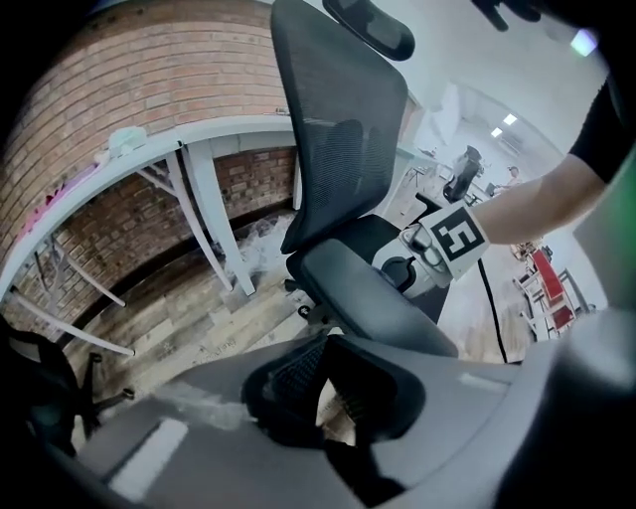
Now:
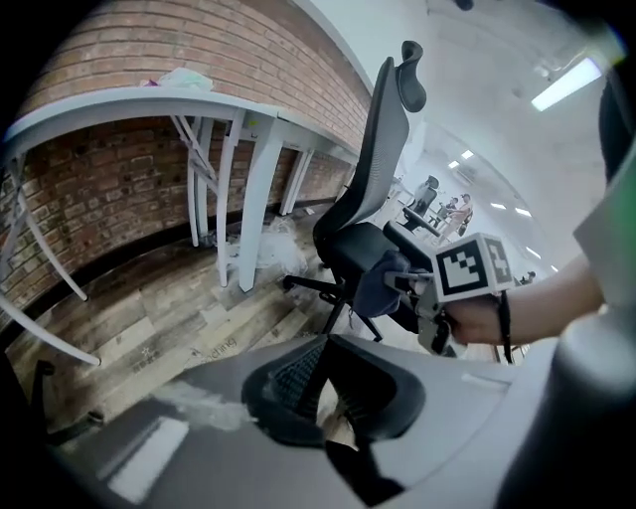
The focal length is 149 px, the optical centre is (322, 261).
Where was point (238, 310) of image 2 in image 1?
[240, 313]
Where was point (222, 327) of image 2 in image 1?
[226, 328]
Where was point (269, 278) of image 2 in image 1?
[273, 281]
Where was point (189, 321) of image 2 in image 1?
[200, 322]
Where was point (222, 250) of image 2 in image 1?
[214, 263]
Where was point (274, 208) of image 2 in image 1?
[287, 203]
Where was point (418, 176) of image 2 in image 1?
[457, 147]
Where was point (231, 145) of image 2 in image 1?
[177, 178]
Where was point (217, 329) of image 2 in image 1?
[221, 330]
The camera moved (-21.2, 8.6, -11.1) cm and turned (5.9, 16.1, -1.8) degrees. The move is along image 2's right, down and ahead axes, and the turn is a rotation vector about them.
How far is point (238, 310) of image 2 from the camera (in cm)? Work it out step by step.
Same point in image 1: (240, 313)
Lens distortion: too large to triangulate
Depth ~ 63.4 cm
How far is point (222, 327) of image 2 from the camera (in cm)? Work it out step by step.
Same point in image 1: (226, 328)
Lens distortion: too large to triangulate
Depth ~ 55.1 cm
